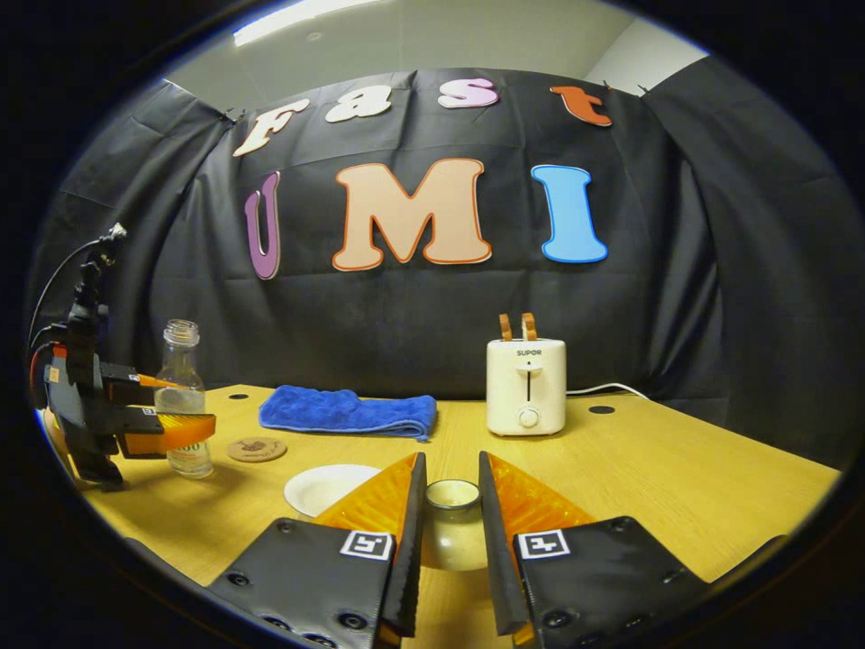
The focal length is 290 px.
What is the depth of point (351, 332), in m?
0.695
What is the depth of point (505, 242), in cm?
66.1
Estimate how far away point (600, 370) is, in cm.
65.8
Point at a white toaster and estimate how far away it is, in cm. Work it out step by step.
Location: (524, 361)
Opposite edges: (486, 386), (565, 386)
Size in the image = 565 - 486 = 79 px
Real size ≈ 13.1 cm
Depth = focal length * real size / size in the image = 290 * 13.1 / 79 = 48.1 cm
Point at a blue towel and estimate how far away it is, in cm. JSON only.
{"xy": [300, 408], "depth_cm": 48.9}
